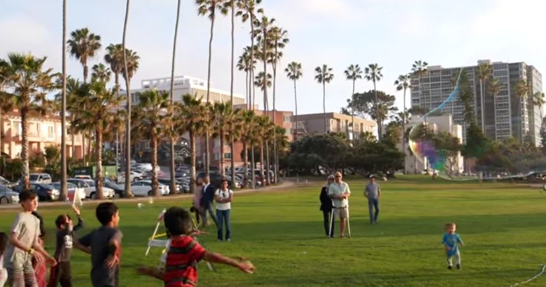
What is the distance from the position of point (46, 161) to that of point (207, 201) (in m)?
62.5

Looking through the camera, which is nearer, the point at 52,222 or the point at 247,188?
the point at 52,222

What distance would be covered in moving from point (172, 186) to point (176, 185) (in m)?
6.24

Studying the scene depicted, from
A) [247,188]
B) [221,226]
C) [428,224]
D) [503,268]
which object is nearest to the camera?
[503,268]

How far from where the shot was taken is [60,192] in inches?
1781

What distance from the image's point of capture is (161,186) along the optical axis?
5894 centimetres

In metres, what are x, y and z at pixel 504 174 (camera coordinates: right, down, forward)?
(14.82, 1.97, 41.48)

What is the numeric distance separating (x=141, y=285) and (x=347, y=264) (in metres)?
4.09

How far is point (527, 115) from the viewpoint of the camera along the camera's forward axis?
48.0 metres

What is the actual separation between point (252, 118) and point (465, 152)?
1581 inches

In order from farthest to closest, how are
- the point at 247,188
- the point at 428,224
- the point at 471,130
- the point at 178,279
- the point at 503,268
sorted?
the point at 247,188, the point at 471,130, the point at 428,224, the point at 503,268, the point at 178,279

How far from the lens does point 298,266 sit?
13.0 m

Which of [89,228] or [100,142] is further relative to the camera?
[100,142]

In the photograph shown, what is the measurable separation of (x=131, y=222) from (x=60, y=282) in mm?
15845

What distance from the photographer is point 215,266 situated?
13.1m

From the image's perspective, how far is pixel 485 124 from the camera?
138 ft

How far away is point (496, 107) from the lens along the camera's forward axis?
44.4m

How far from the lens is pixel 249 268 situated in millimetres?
5621

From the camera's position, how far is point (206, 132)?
217 ft

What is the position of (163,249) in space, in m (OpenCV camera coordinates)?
(-2.51, 2.44, 15.42)

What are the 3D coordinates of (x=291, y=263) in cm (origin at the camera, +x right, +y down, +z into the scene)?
(38, 243, 1344)

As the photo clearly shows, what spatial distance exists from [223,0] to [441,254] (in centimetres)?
5888
